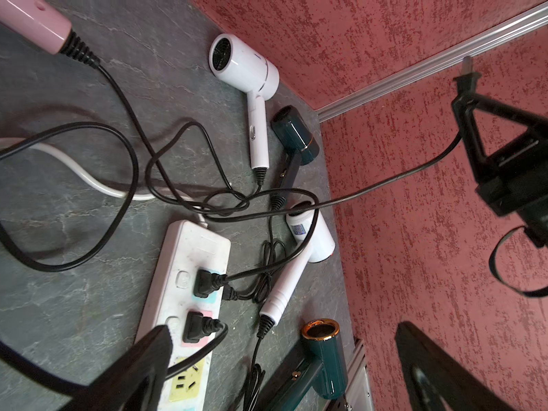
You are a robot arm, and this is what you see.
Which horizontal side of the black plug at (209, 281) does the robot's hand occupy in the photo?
right

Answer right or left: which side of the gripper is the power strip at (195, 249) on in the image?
left

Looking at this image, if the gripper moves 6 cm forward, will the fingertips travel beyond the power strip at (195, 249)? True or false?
false

